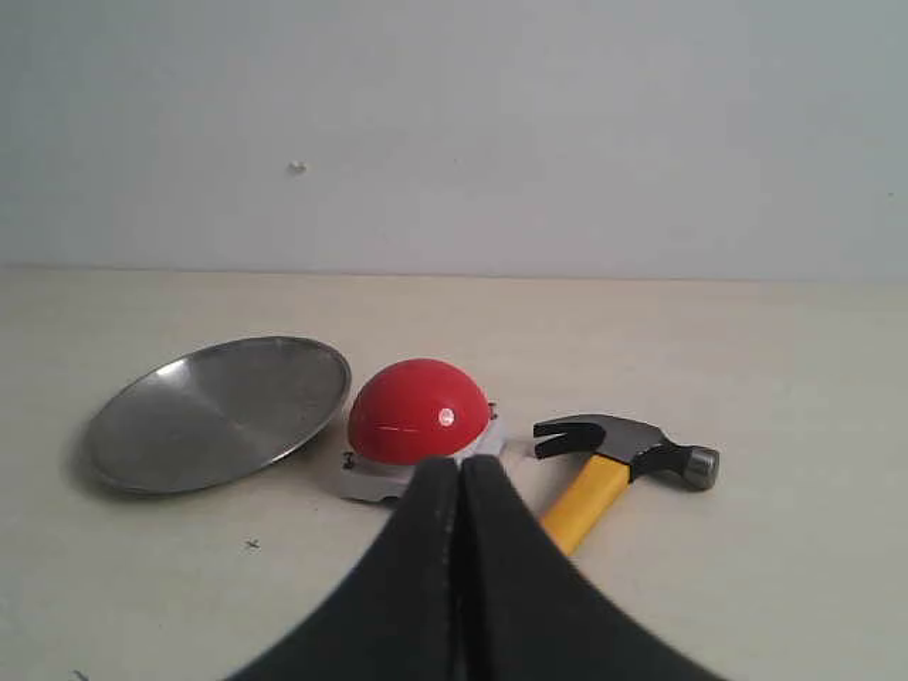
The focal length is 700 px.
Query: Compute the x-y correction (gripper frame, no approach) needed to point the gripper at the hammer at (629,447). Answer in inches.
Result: The gripper should go 4.3 inches to the right and 5.9 inches down.
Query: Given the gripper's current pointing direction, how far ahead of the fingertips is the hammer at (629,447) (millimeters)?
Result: I'd say 266 millimeters.
